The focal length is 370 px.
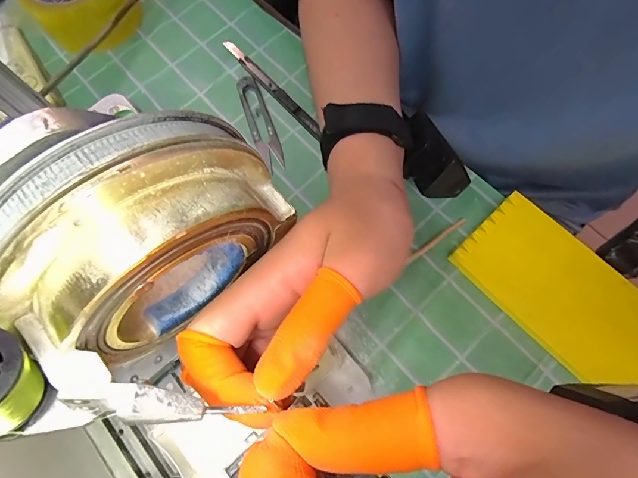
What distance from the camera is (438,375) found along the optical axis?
278mm

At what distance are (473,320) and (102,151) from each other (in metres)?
0.277

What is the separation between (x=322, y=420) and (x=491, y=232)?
0.235 metres

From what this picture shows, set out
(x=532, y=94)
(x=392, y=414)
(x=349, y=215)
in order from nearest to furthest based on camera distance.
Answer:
(x=392, y=414) < (x=349, y=215) < (x=532, y=94)

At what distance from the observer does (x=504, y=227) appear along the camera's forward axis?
0.985ft

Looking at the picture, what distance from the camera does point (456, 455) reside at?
10.0 cm

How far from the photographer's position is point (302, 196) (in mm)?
323

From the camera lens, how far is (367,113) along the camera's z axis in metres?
0.234

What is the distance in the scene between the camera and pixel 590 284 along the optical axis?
28.7 cm

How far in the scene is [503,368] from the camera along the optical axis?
0.908ft

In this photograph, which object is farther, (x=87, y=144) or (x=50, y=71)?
(x=50, y=71)

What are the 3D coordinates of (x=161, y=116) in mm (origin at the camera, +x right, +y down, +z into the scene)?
(-54, -42, 124)

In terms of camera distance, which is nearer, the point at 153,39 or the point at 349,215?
the point at 349,215

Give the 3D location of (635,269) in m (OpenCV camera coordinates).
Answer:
(0.292, 0.029, 0.345)

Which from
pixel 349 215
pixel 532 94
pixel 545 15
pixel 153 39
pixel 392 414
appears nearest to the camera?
pixel 392 414

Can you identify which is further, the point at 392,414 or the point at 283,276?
the point at 283,276

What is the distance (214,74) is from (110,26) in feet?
0.343

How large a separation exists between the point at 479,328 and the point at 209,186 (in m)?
0.244

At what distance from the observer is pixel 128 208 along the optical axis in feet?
0.374

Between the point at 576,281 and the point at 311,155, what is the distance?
0.239 m

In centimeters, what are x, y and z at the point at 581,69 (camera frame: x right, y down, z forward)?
(16.5, -10.7, 23.6)

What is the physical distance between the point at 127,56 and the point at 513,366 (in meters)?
0.454

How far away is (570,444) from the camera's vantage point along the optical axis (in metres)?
0.089
